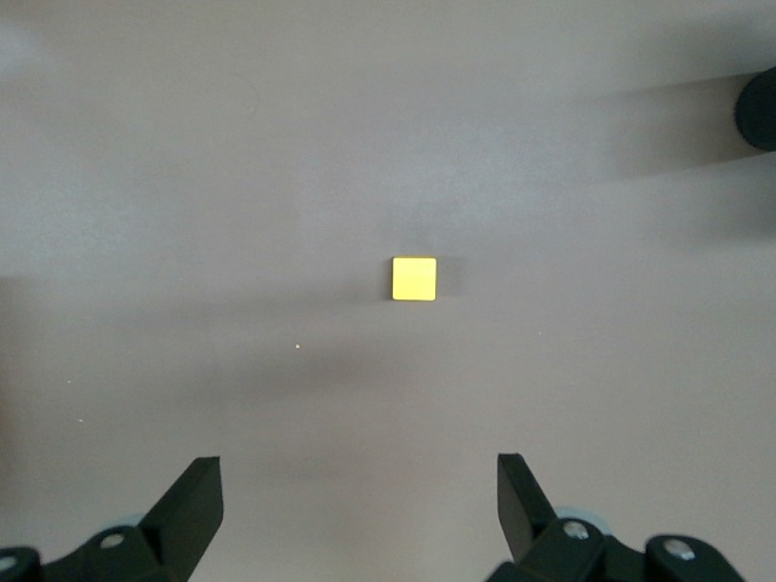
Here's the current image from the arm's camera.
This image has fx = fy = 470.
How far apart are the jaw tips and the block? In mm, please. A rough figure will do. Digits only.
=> 408
